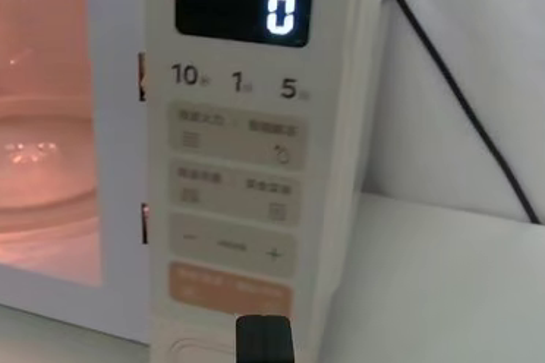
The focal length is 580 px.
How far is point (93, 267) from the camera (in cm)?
33.7
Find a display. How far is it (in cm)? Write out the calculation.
Pixel: (252, 10)
Edge pixels: (176, 4), (309, 15)
Span in the image = sqrt((309 - 176)^2 + (15 - 4)^2) = 133 px
Physical span: about 5.1 cm
Depth = focal length * physical span / span in the image = 580 * 5.1 / 133 = 22.2 cm
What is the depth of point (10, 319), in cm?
37.0
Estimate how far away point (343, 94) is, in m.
0.218
